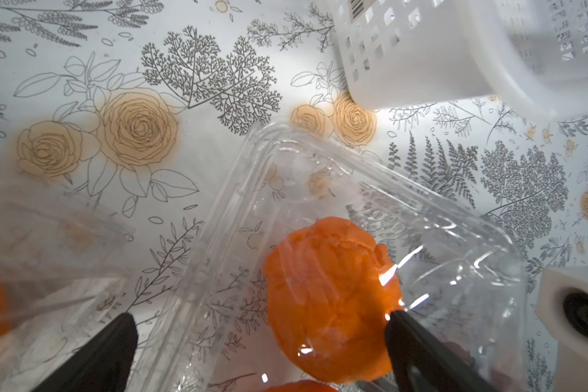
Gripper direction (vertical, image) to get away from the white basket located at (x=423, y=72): down.
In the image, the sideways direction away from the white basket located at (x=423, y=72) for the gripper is left.
